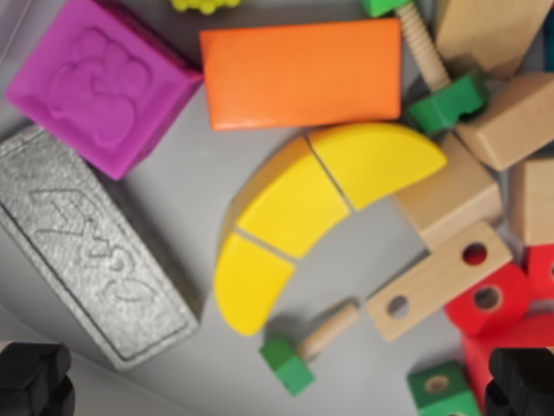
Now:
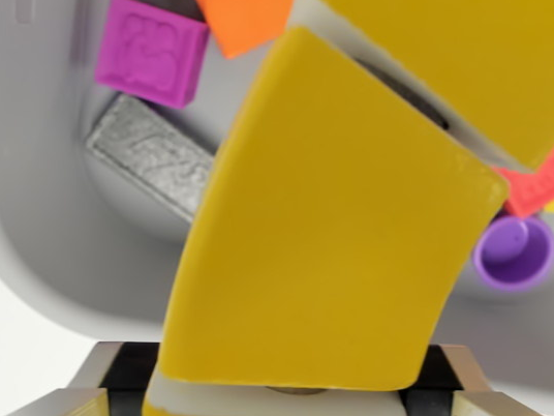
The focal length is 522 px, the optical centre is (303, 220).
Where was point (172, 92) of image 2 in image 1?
[115, 152]
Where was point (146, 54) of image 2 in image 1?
[96, 90]
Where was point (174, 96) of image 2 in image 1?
[117, 158]
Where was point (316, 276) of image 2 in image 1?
out of view
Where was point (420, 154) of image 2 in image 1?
out of view
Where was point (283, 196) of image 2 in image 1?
out of view
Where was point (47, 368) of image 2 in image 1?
out of view
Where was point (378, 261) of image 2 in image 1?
out of view
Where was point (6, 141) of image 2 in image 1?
out of view
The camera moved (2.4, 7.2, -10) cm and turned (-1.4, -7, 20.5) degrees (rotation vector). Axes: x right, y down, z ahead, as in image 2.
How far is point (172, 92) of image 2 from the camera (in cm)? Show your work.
In image 1: (115, 152)
Lens distortion: small
Corrected for the turn = (115, 152) rotated by (1.4, 7, -20.5) degrees = (169, 199)
Disparity in y = 199 - 92 = 107 px
Pixels from centre = 199 - 220 = -21 px
Depth = (focal length × move down - pixels from centre × move ahead) / disparity = (522 × 7.2 - (-21) × (-10)) / 107 = (3758.4 - 210) / 107 = 3548.4 / 107 = 33.2 cm
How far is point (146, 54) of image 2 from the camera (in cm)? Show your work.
In image 1: (96, 90)
Lens distortion: small
Corrected for the turn = (96, 90) rotated by (1.4, 7, -20.5) degrees = (132, 149)
Disparity in y = 149 - 54 = 95 px
Pixels from centre = 149 - 220 = -71 px
Depth = (focal length × move down - pixels from centre × move ahead) / disparity = (522 × 7.2 - (-71) × (-10)) / 95 = (3758.4 - 710) / 95 = 3048.4 / 95 = 32.1 cm
